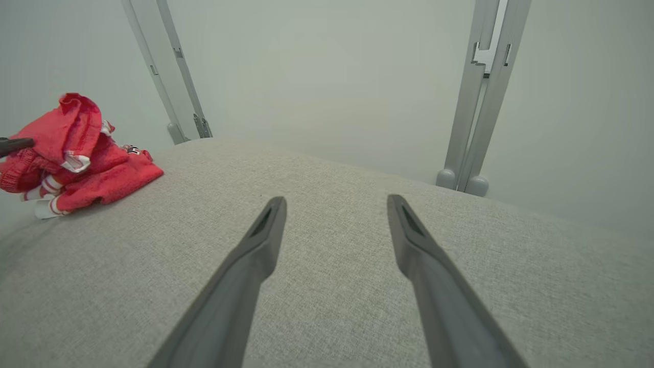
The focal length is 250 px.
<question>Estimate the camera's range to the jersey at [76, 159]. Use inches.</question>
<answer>The depth is 11.9 in.</answer>
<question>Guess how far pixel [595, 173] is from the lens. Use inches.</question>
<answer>The camera is 17.0 in from pixel [595, 173].</answer>
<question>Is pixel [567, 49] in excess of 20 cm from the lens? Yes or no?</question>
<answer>yes</answer>
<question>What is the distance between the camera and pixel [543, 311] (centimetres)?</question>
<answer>17.4 cm.</answer>
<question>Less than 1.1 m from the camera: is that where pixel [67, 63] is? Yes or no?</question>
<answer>yes</answer>
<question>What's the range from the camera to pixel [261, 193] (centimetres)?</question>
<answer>Close to 32.1 cm.</answer>
